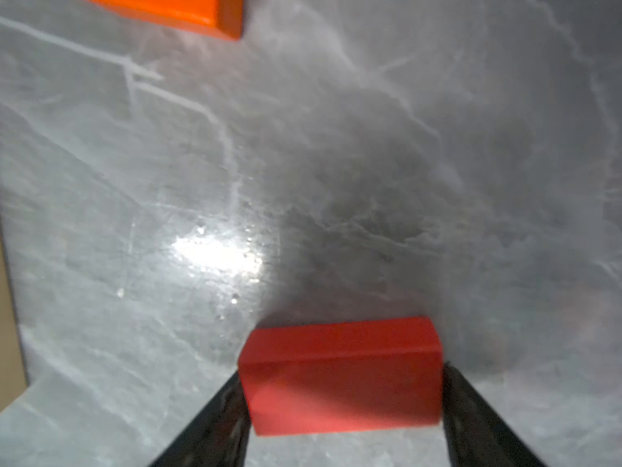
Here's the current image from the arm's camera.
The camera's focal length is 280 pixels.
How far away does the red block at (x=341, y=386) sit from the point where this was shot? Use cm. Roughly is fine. Depth: 8 centimeters.
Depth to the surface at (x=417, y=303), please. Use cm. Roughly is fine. I'd estimate 9 centimeters.
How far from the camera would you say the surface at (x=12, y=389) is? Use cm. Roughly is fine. 11 centimeters, roughly.
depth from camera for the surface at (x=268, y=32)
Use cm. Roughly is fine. Roughly 7 centimeters.
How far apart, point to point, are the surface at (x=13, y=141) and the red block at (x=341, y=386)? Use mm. They're about 114 millimeters apart.
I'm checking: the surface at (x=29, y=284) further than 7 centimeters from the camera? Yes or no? Yes.
